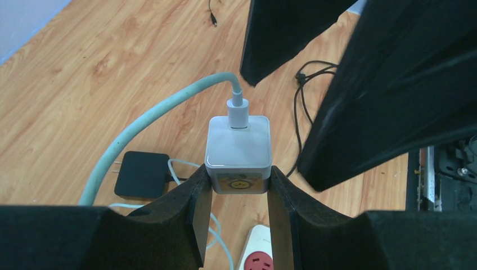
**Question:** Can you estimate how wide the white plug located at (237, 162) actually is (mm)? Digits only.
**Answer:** 31

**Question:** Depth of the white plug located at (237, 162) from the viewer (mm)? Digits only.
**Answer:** 113

